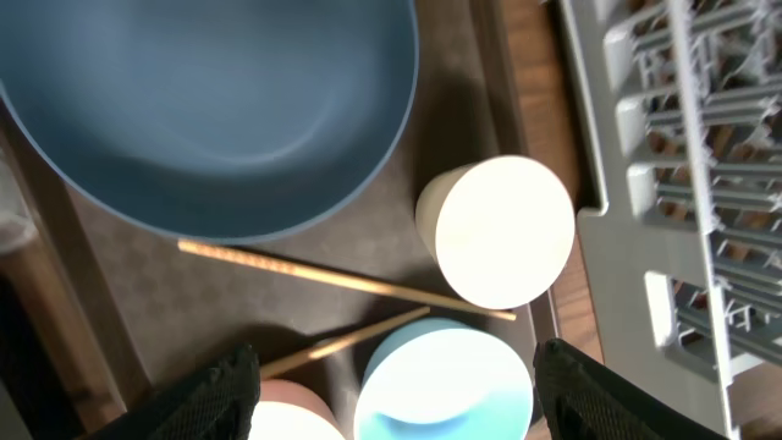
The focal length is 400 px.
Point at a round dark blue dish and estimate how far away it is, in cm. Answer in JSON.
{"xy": [213, 110], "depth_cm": 24.1}
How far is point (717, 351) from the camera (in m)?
0.23
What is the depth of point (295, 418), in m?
0.24
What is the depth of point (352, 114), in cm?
25.0
